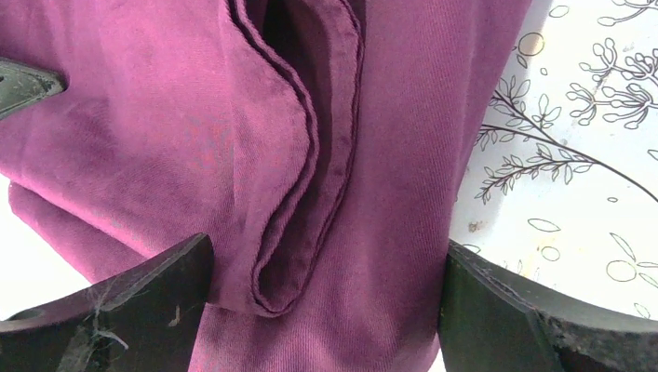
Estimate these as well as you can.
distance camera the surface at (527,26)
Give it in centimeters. 15.8 cm
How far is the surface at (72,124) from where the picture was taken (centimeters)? 23.9 cm
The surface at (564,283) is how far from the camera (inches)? 6.1 in
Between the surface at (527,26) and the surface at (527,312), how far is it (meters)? 0.125 m
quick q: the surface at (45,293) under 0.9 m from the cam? yes
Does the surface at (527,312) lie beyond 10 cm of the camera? no
